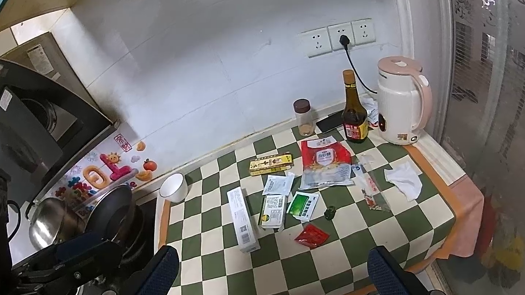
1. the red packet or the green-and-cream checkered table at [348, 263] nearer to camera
The green-and-cream checkered table.
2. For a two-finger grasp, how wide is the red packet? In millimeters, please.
Approximately 65 mm.
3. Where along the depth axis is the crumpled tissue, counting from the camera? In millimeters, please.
Approximately 554 mm.
